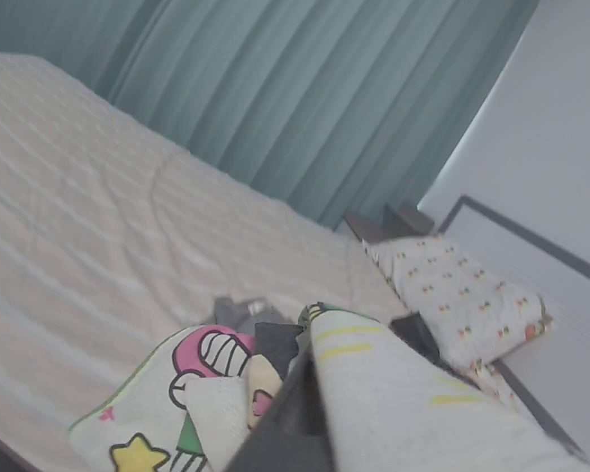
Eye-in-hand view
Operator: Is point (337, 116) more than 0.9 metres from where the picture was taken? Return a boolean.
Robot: true
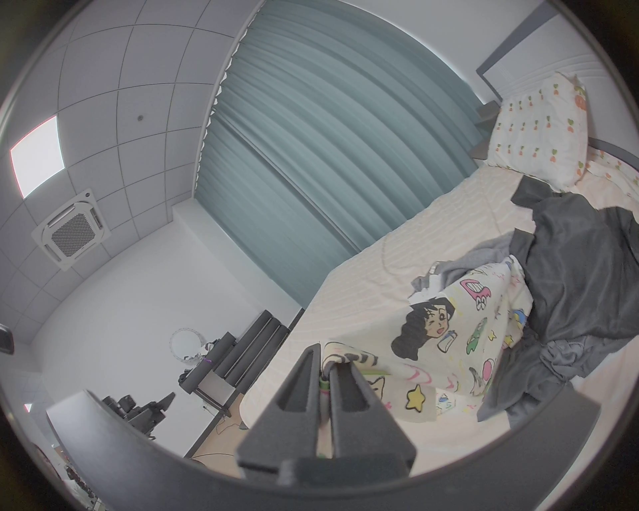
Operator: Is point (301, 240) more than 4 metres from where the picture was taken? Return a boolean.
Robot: false
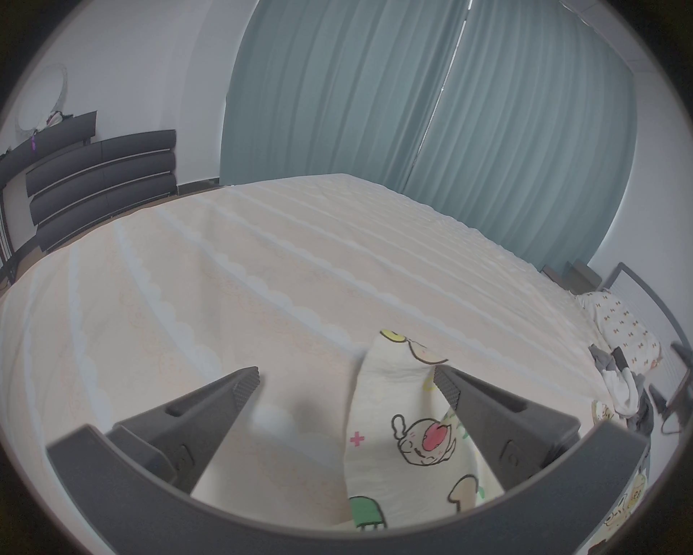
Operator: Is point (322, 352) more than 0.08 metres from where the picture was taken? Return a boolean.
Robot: true
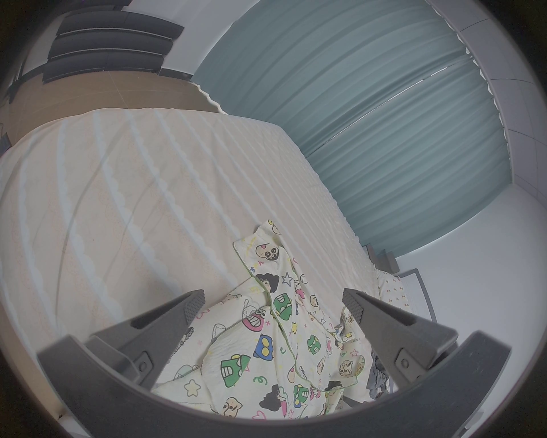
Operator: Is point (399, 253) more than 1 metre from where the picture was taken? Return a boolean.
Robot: true
